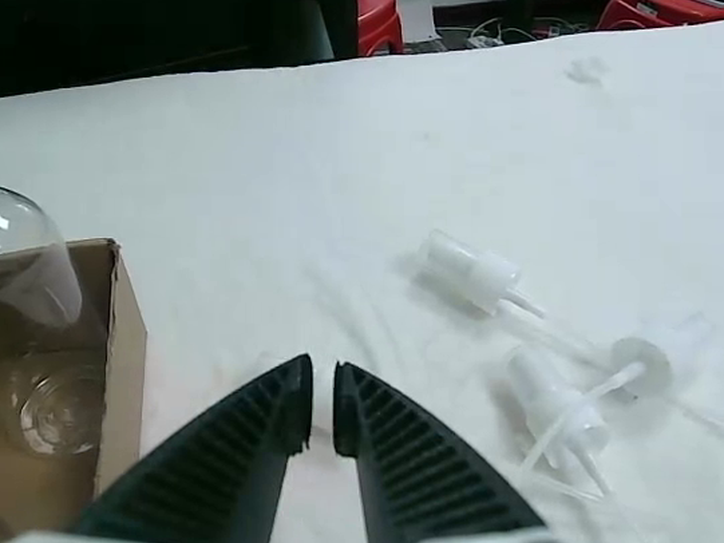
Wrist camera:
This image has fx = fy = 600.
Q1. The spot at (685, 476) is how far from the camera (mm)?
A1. Close to 205 mm.

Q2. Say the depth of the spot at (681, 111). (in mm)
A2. Estimated at 371 mm.

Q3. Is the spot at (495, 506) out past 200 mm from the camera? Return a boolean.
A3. false

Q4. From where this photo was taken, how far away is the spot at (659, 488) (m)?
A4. Close to 0.201 m.

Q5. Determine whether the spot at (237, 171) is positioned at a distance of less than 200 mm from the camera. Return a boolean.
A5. false

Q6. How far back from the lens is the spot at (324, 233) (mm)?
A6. 292 mm or so.

